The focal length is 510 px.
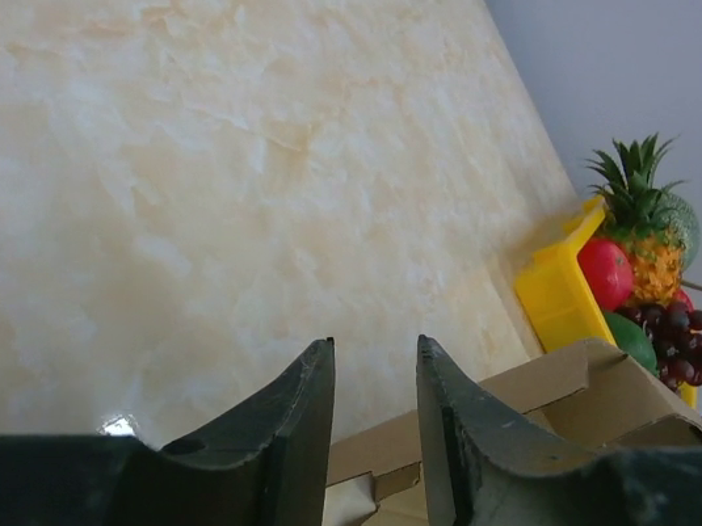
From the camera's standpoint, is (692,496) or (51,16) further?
(51,16)

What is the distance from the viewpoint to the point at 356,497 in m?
0.239

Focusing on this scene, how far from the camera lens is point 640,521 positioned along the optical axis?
0.029m

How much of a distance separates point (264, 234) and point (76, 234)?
8.9cm

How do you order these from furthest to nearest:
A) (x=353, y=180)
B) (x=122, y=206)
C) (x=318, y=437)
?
1. (x=353, y=180)
2. (x=122, y=206)
3. (x=318, y=437)

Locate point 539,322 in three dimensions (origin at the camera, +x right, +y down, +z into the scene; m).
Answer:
(0.166, 0.052, 0.443)

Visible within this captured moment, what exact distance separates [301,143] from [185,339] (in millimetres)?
148

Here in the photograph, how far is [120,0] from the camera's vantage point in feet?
0.813

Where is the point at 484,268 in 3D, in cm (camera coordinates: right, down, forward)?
(11.2, 0.5, 42.7)

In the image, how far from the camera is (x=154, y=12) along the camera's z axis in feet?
0.857

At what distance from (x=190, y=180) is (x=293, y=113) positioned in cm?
9.8

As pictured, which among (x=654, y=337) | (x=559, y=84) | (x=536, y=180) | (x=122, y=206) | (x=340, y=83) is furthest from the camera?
(x=559, y=84)

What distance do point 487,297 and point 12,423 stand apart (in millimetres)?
334

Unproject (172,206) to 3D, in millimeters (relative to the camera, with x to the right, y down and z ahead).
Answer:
(-78, -24, 227)

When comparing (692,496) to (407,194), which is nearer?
(692,496)

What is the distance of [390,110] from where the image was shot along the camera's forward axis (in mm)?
405

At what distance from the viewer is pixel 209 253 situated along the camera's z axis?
0.231 m

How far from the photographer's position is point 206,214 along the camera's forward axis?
23.8 cm

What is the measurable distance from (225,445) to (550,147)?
0.729 meters

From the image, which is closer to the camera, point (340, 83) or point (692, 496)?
point (692, 496)

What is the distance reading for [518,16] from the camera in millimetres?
759

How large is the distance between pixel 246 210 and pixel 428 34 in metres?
0.362

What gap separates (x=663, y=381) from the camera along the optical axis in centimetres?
47.6
